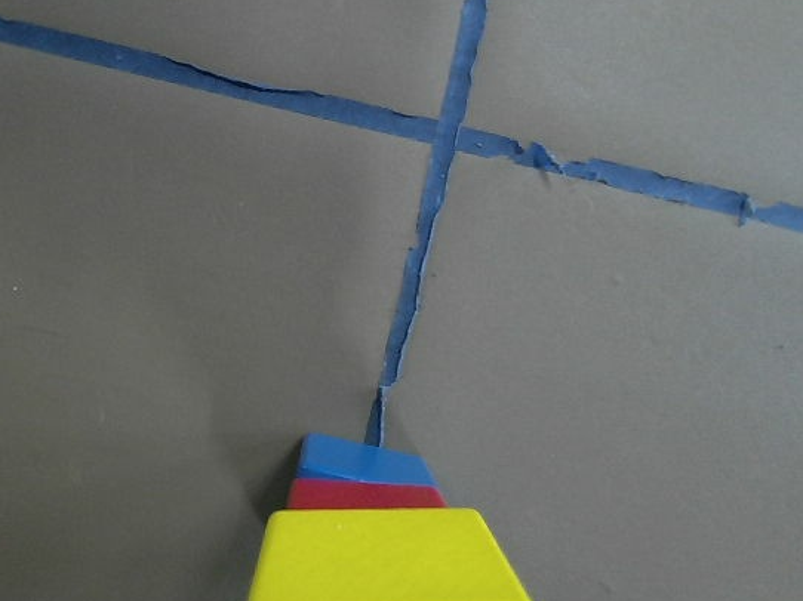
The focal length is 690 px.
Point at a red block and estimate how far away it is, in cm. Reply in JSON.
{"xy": [310, 495], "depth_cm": 21.6}
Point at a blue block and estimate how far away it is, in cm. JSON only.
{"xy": [329, 458], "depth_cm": 25.1}
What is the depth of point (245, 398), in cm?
28.0
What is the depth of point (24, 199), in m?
0.277
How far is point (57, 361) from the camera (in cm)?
27.8
